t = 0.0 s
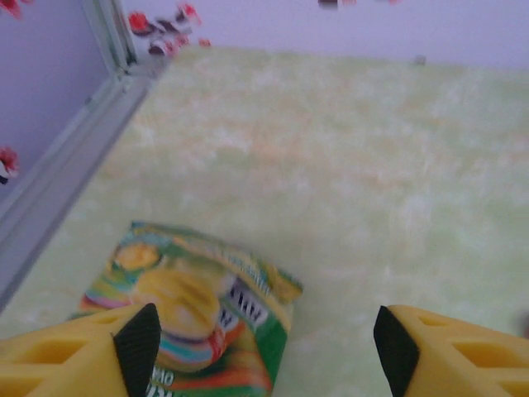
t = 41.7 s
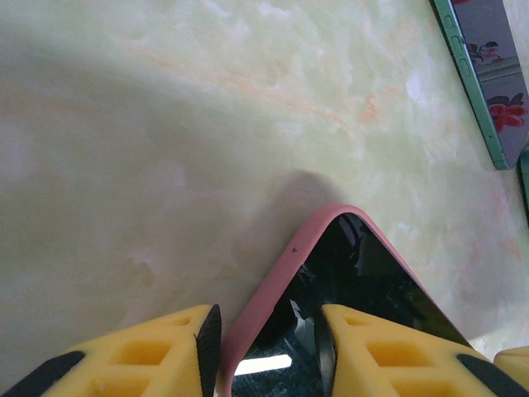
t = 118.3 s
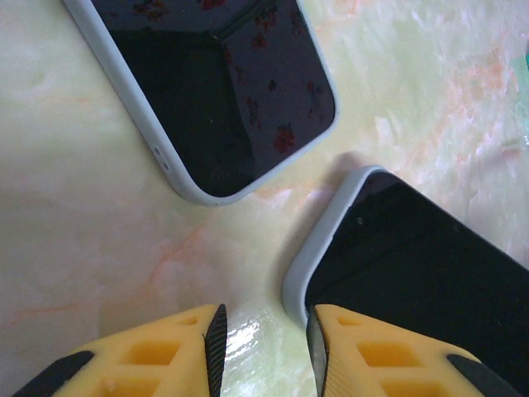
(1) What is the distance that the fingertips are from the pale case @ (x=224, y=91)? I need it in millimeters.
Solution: 62 mm.
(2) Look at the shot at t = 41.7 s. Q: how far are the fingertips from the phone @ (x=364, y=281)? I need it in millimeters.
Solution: 39 mm.
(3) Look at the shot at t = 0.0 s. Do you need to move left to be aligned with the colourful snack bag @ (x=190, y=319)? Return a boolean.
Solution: True
